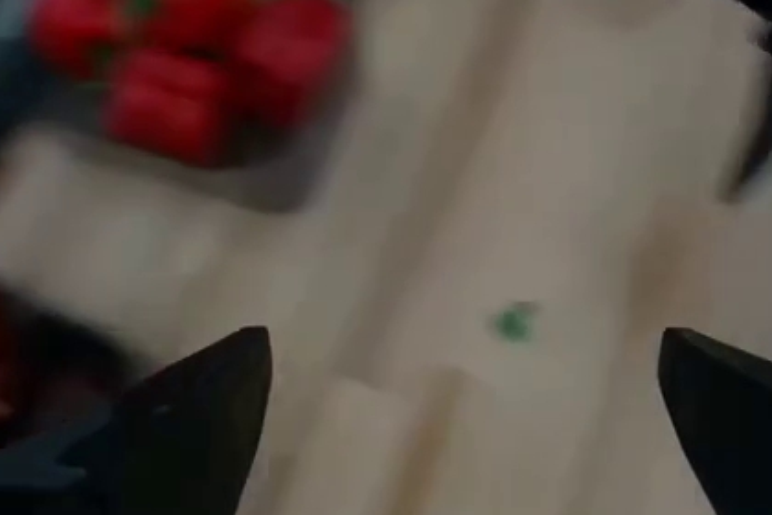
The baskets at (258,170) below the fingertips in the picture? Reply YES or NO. NO
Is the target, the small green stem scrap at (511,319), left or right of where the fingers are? right
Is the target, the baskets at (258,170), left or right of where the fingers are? left
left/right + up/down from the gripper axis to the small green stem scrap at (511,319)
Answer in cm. 4.0 right, then 9.0 down
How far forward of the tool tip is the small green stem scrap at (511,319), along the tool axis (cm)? 20.3
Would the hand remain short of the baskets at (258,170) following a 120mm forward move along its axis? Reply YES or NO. YES
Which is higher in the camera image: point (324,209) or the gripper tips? point (324,209)
